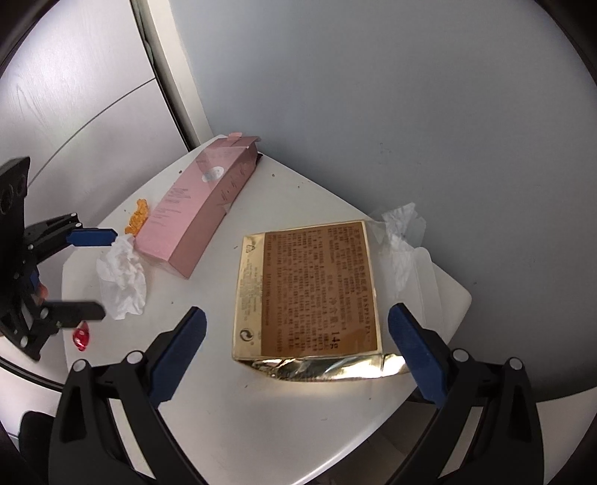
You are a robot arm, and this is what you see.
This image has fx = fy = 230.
Is the long pink carton at (x=193, y=216) farther from the camera than the gold box at (x=309, y=291), or is it the other way around? Answer: long pink carton
What's the camera's distance to the crumpled white tissue at (x=122, y=275) (centimetres)? Leave out the unit. Answer: 14.8
Of the surface at (x=190, y=383) and the surface at (x=130, y=254), is the latter farther from the camera? True or false? Answer: True.
Estimate how far the gold box at (x=309, y=291) lies from the crumpled white tissue at (x=122, y=275) in the physical scene. Give it in centimetres. Leave out the unit. Answer: 15.4
